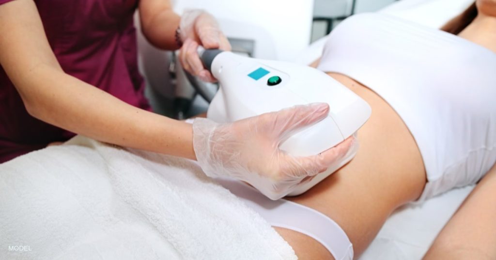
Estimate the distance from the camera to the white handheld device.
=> Maybe 62.7 centimetres.
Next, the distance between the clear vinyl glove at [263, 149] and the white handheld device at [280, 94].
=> Around 6.7 centimetres, point to point.
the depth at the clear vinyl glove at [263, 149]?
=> Close to 60.7 centimetres.
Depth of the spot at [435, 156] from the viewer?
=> The camera is 76.4 centimetres from the spot at [435, 156].
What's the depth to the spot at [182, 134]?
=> I'd estimate 65.8 centimetres.
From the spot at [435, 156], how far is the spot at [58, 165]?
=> I'd say 49.8 centimetres.
